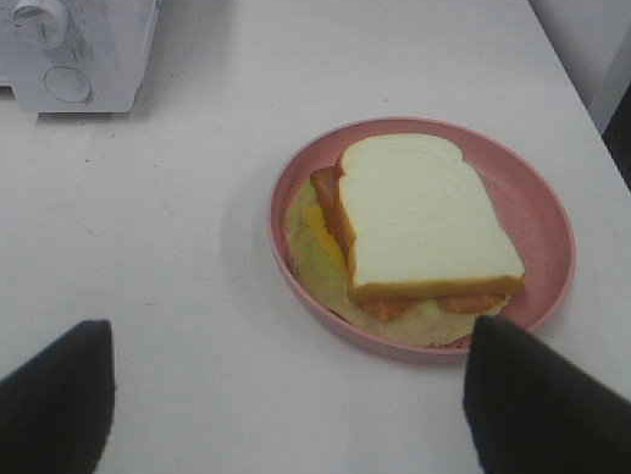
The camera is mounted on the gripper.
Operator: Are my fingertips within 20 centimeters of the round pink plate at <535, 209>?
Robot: Nope.
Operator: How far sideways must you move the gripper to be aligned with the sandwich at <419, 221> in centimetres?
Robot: Right 9.0 centimeters.
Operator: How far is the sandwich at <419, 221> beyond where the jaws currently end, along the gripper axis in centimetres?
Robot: 26.5 centimeters.
